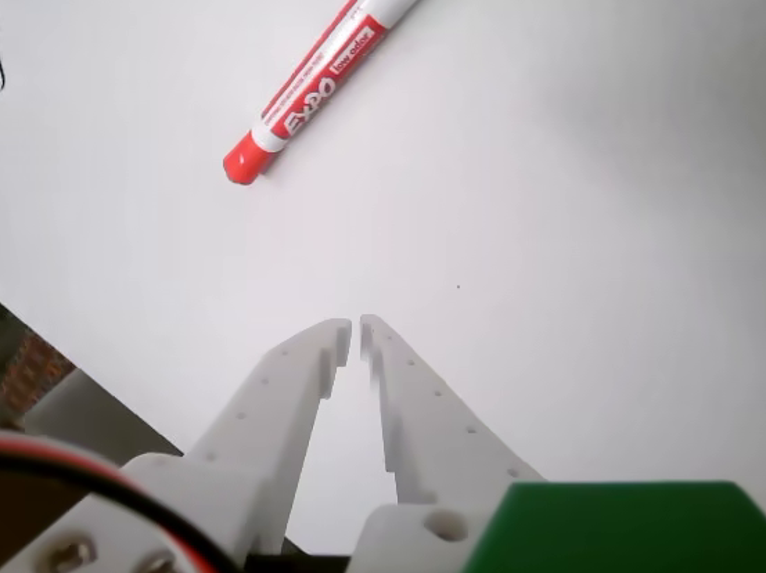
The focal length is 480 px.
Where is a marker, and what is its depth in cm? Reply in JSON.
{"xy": [360, 25], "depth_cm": 15.9}
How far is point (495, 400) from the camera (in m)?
0.251
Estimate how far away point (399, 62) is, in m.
0.176
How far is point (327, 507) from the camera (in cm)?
39.3
